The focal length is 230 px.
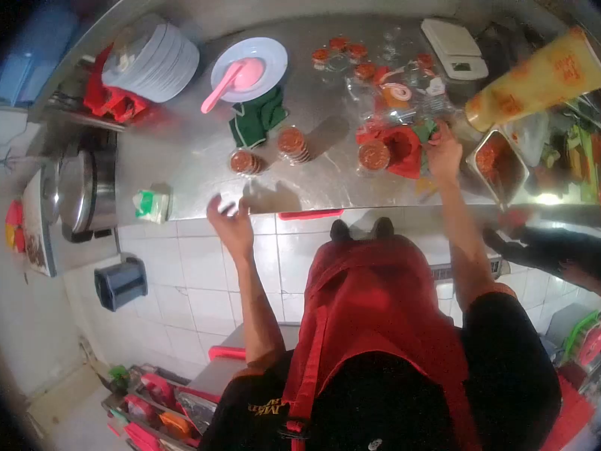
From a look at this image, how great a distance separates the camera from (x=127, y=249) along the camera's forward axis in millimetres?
1671

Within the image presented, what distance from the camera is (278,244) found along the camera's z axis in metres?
1.516

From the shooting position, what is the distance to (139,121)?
2.030ft

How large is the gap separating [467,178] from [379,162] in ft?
1.037

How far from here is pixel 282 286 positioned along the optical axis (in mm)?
1520

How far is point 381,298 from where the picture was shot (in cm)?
34.0

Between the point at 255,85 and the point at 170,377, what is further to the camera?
the point at 170,377

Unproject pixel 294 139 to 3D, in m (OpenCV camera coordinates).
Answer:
(-0.013, -0.162, 0.416)

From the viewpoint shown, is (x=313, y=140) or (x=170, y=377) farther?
(x=170, y=377)

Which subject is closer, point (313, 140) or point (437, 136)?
point (437, 136)

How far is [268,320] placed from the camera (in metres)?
0.431

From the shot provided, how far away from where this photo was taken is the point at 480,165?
0.439 m

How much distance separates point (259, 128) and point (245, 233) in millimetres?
275

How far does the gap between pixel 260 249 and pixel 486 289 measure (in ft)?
4.631

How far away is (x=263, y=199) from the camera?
22.85 inches

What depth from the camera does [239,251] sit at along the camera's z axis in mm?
444

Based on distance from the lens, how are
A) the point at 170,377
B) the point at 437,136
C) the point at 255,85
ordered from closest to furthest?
the point at 437,136 → the point at 255,85 → the point at 170,377

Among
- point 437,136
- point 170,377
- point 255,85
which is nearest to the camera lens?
point 437,136

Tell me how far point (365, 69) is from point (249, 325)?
668 mm

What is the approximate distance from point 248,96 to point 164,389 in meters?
2.482

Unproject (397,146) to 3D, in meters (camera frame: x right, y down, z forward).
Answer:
(0.227, -0.188, 0.494)

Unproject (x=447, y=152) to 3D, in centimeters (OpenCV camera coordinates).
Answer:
(30.8, -15.6, 39.9)

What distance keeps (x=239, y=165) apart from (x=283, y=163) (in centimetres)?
11.7
